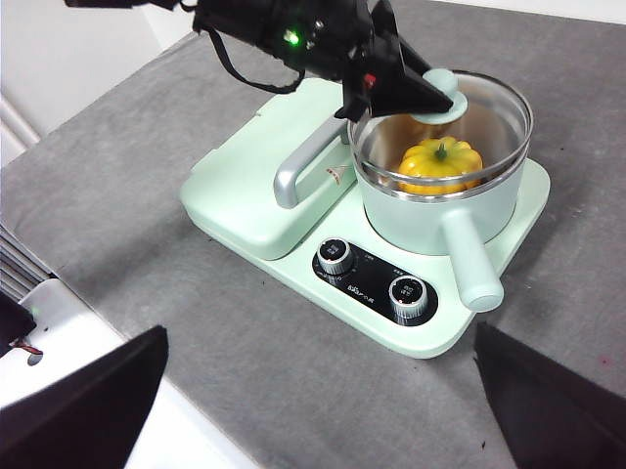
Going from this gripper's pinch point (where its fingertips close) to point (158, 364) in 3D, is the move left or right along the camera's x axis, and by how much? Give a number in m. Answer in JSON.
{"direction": "left", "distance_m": 0.044}

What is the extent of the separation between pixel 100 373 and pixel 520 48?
0.760 meters

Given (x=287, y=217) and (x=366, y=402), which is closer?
(x=366, y=402)

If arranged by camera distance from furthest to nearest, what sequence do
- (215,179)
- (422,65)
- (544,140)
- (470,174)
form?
(544,140), (215,179), (422,65), (470,174)

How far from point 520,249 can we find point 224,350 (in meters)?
0.336

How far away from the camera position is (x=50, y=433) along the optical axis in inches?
3.04

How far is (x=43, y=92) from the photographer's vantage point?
1352mm

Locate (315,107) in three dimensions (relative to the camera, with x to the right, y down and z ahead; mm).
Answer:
(-7, -157, 553)

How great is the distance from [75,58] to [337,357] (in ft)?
4.494

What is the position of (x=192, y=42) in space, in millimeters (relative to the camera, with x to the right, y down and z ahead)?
(-272, -403, 936)

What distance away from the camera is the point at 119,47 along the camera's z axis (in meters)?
1.428

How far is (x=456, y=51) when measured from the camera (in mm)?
718

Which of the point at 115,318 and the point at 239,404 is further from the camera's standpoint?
the point at 115,318

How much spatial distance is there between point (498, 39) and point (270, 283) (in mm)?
545

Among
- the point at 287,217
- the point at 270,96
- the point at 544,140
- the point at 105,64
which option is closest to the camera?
the point at 287,217

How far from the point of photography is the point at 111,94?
87.2 centimetres

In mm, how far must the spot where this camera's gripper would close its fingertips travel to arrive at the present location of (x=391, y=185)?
273

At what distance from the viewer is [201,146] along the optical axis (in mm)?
708

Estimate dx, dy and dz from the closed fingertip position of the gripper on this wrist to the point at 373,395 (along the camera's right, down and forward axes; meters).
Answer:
(0.048, 0.122, 0.290)

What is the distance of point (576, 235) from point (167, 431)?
0.464 meters

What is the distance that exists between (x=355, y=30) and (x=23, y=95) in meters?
1.379

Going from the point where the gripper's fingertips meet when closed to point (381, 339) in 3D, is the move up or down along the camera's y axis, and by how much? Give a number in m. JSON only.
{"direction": "down", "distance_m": 0.065}

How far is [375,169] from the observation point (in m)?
0.382

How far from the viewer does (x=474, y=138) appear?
43.3 cm

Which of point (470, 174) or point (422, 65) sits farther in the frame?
point (422, 65)

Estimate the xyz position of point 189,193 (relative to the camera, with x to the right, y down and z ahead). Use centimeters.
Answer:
(-15.1, -4.5, 50.8)

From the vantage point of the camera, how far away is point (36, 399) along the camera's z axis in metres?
0.083
